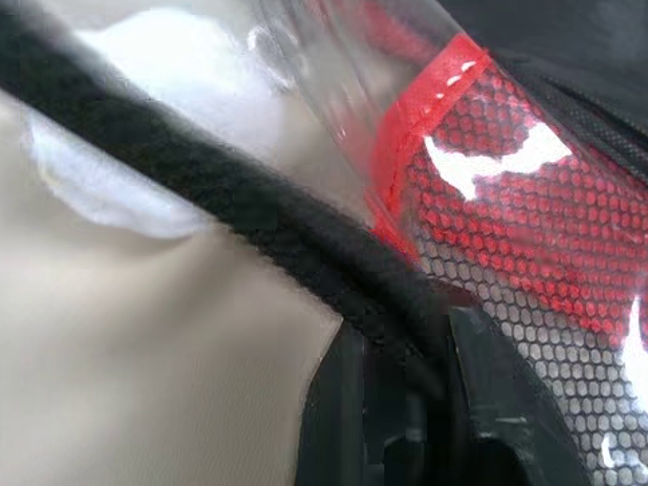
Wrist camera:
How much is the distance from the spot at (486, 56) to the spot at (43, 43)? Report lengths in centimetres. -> ~9.6 centimetres
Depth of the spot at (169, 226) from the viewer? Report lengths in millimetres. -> Somewhere near 137 millimetres.
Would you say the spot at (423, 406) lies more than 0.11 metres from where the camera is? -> No
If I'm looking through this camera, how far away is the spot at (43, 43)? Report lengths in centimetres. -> The spot at (43, 43) sits about 8.1 centimetres away.
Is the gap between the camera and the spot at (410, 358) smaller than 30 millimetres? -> No
